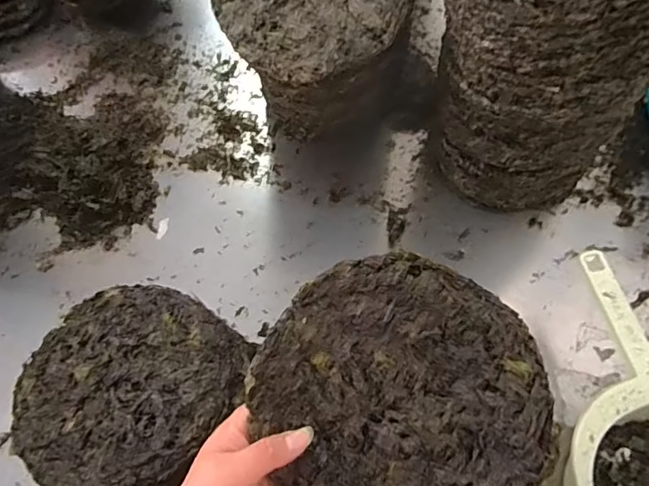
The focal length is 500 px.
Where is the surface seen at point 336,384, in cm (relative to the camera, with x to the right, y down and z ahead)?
(0.8, 9.6, 34.4)

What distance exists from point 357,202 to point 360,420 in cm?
39.2

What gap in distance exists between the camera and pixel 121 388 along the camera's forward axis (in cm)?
45.7

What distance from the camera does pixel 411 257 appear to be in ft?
1.114

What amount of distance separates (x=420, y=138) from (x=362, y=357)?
0.481 metres

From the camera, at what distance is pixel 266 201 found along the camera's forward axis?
0.693 m

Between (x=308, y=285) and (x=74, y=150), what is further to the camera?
(x=74, y=150)

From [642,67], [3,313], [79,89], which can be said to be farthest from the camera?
[79,89]

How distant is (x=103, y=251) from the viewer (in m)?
0.656

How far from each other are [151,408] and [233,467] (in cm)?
14.9

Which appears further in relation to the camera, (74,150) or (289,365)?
(74,150)

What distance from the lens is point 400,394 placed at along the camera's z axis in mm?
337

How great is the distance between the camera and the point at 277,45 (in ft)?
1.624

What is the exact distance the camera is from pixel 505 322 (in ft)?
1.099

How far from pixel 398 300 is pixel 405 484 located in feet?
0.399

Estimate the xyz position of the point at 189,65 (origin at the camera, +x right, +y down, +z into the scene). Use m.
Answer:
(-0.229, -0.302, 0.833)

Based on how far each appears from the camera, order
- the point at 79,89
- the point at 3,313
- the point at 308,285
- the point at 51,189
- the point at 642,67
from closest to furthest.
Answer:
the point at 308,285, the point at 642,67, the point at 3,313, the point at 51,189, the point at 79,89

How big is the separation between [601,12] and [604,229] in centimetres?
35.9

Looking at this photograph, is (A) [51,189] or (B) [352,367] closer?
(B) [352,367]

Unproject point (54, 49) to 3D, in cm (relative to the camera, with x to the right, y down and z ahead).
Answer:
(-48.2, -34.7, 86.8)

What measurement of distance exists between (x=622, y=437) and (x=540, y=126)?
327 millimetres

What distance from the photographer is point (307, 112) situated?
0.668 meters

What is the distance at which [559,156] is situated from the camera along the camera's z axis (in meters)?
0.568
